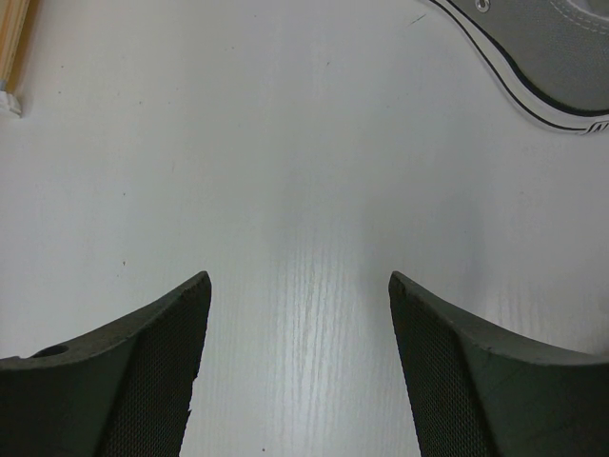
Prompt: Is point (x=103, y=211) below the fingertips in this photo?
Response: no

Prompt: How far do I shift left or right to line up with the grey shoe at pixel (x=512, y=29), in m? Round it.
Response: right: 0.11 meters

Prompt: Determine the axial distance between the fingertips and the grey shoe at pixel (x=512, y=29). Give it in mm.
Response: around 127 millimeters

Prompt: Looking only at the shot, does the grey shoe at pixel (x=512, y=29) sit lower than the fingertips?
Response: no

